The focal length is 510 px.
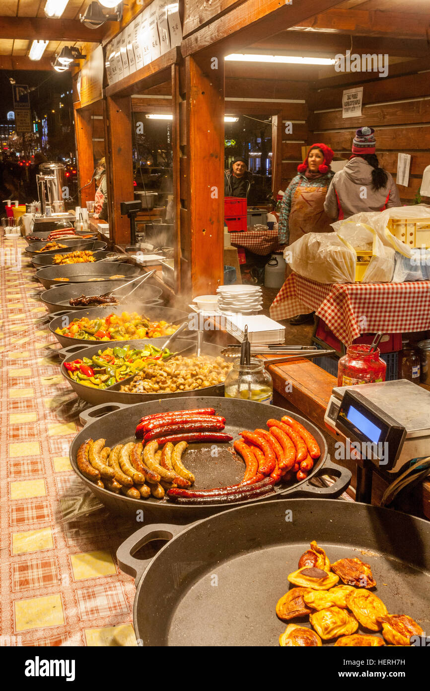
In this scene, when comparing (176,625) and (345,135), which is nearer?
(176,625)

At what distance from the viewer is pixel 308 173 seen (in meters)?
6.99

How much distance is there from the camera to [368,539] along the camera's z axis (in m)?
1.41

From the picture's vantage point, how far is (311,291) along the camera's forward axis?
4.36 metres

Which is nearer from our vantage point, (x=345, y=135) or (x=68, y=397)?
(x=68, y=397)

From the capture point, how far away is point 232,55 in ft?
26.8

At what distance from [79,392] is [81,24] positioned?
6.33 metres

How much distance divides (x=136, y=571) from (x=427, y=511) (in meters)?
0.84

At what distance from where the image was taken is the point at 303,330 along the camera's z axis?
7.46m

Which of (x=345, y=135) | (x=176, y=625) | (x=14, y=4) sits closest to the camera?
(x=176, y=625)

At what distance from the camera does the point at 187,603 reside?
4.10ft

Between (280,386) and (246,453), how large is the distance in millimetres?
764

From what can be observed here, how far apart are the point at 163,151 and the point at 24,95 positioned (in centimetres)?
470

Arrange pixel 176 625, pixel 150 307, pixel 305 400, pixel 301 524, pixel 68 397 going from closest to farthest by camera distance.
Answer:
pixel 176 625 → pixel 301 524 → pixel 305 400 → pixel 68 397 → pixel 150 307

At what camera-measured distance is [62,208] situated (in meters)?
9.66

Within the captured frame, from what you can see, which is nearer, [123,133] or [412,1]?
[412,1]

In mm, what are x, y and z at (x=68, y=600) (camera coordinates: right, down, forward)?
(-409, 709, 1433)

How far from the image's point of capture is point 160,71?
13.4 ft

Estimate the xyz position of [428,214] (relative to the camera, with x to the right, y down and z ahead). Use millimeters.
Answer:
(1582, -971, 3814)

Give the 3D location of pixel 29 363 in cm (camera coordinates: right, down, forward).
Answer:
(-117, 11, 326)

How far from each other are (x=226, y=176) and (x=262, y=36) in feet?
28.1

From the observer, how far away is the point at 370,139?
5.30 m

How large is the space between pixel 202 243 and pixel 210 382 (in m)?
1.56
